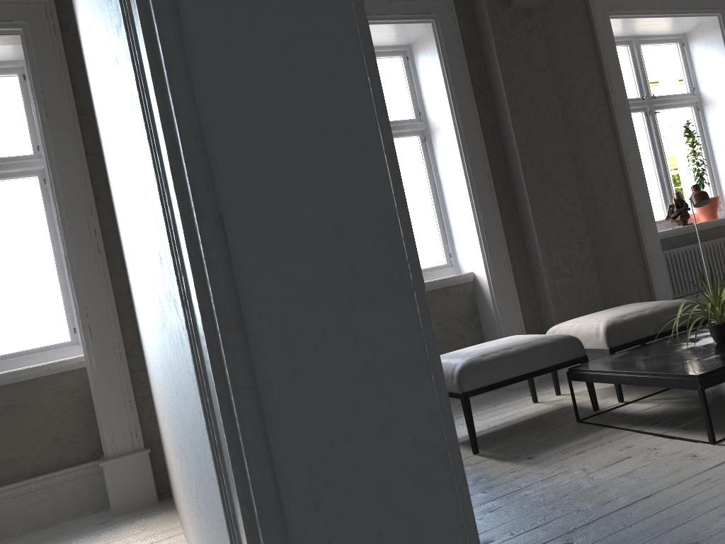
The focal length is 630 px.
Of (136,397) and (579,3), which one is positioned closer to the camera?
(136,397)

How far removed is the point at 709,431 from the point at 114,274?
3.15 meters

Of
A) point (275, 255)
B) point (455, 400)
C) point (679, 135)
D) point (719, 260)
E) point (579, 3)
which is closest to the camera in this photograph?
point (275, 255)

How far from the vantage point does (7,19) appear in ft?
11.5

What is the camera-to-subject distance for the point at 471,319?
4747 millimetres

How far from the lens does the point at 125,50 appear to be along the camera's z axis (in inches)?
42.9

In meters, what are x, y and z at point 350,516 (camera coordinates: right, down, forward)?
(-0.04, 0.22, 0.57)

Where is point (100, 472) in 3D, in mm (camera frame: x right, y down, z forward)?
(-1679, 1163, 3647)

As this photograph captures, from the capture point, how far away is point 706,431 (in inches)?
110

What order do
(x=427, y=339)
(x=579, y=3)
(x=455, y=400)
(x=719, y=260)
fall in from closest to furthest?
(x=427, y=339)
(x=455, y=400)
(x=579, y=3)
(x=719, y=260)

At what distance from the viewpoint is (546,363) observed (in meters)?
3.39

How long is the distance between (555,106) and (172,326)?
13.5 feet

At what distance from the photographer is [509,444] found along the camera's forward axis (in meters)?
3.22

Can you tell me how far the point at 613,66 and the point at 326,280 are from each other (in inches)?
211

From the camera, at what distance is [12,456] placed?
3.51 meters

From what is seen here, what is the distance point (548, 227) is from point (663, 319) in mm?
1150

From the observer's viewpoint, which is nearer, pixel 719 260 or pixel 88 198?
pixel 88 198

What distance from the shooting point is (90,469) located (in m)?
3.61

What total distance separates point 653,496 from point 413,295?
1978mm

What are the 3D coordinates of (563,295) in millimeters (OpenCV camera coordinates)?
(1279, 174, 4599)

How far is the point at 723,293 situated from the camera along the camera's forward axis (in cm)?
315

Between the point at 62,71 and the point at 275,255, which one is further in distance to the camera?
the point at 62,71

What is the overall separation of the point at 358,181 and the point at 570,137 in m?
4.77
